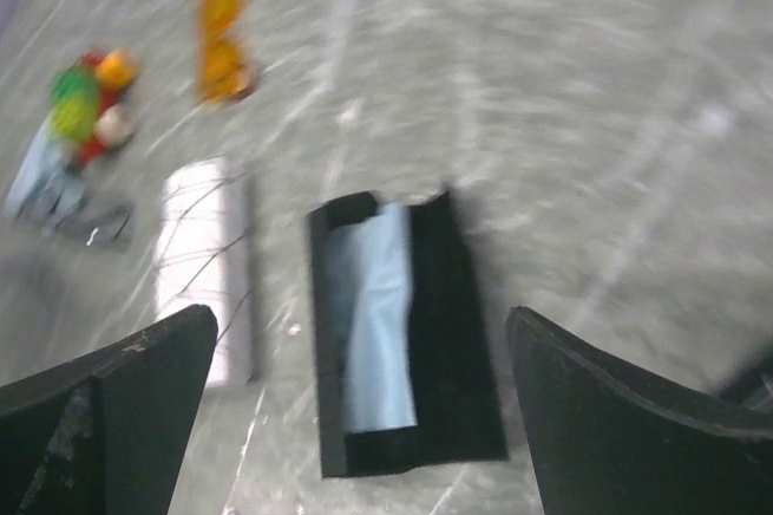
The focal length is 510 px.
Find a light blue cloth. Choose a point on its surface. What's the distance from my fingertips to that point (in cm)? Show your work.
Where the fingertips would meet: pixel (356, 317), depth ≈ 14.9 cm
Light blue cloth: pixel (368, 252), depth ≈ 33.4 cm
Forward = object depth - fingertip depth = 33.4 - 14.9 = 18.5 cm
Right of the fingertips ≈ 0.1 cm
Down from the fingertips ≈ -1.9 cm
Total distance = √(forward² + right² + down²) = √(18.5² + 0.1² + (-1.9)²) = 18.6 cm
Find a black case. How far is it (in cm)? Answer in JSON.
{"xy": [456, 435], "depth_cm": 28.0}
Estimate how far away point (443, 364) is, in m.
0.288
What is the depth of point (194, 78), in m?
0.458
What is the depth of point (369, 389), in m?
0.303
